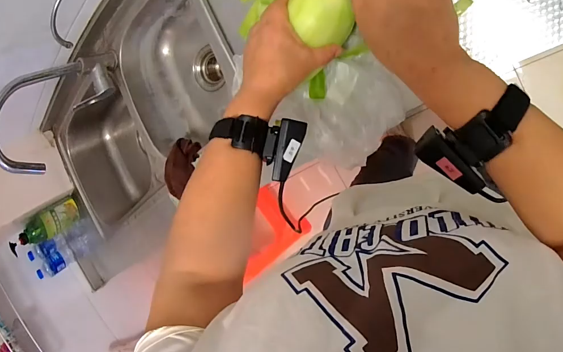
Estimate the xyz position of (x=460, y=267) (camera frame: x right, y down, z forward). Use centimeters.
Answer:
(11.4, 6.0, 19.8)

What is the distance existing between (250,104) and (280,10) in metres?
0.13

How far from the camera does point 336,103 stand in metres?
0.47

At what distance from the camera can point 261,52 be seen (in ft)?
1.23

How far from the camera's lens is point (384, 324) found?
185 millimetres

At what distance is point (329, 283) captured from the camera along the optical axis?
0.24 m

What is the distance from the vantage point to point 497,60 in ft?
3.06

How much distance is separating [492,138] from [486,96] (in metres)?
0.03

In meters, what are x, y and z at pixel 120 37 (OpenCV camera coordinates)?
(-0.374, -0.301, 0.672)

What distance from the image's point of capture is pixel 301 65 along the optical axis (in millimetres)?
387

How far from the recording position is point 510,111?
219mm

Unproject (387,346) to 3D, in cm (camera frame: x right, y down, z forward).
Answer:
(5.7, 9.9, 17.8)

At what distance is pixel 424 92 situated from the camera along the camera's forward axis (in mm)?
256

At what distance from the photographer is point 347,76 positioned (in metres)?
0.46
